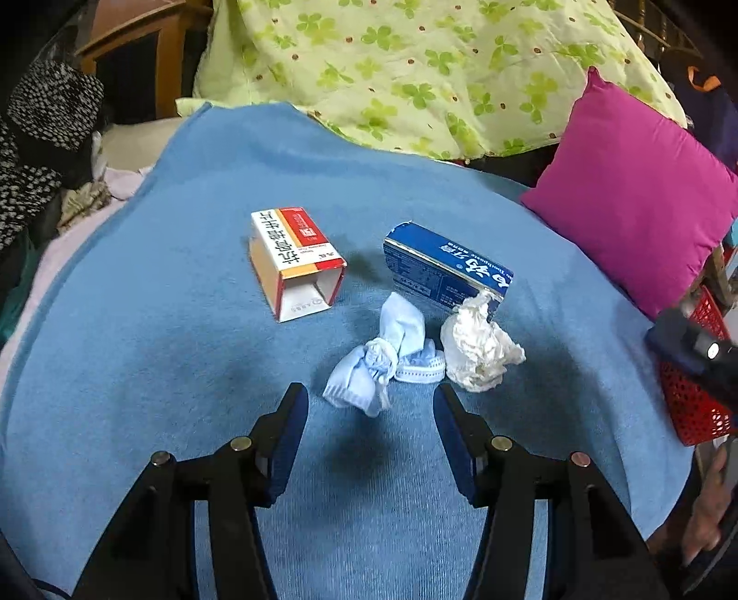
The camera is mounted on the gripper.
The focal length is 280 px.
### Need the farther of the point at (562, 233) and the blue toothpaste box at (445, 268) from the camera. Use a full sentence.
Of the pair the point at (562, 233) and the blue toothpaste box at (445, 268), the one farther out is the point at (562, 233).

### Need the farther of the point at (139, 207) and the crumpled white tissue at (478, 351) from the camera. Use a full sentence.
Of the pair the point at (139, 207) and the crumpled white tissue at (478, 351), the one farther out is the point at (139, 207).

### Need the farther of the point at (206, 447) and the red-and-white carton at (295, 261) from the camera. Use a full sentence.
Of the pair the point at (206, 447) and the red-and-white carton at (295, 261), the one farther out is the red-and-white carton at (295, 261).

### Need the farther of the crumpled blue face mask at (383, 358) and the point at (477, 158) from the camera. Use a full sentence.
Of the pair the crumpled blue face mask at (383, 358) and the point at (477, 158), the one farther out is the point at (477, 158).

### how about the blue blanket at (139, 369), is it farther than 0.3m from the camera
No

